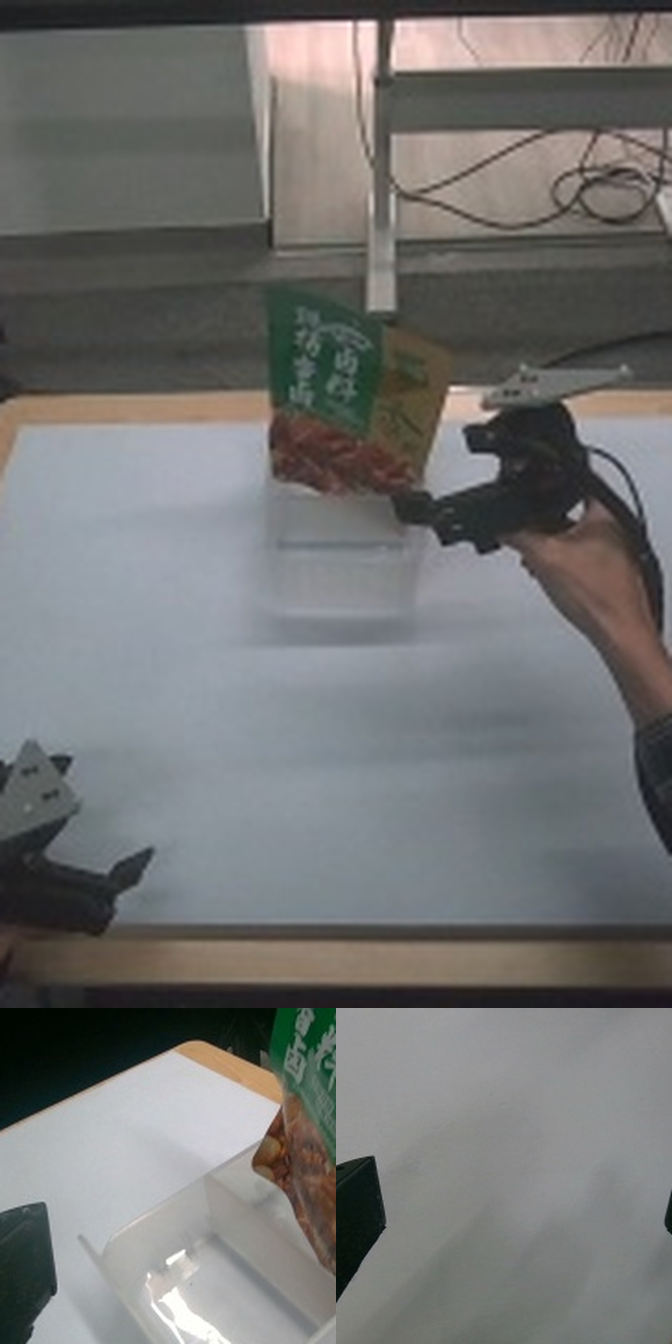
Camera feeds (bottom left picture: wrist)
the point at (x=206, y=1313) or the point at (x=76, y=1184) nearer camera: the point at (x=206, y=1313)
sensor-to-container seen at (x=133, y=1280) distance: 28.6cm
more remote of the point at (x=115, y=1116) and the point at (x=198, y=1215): the point at (x=115, y=1116)
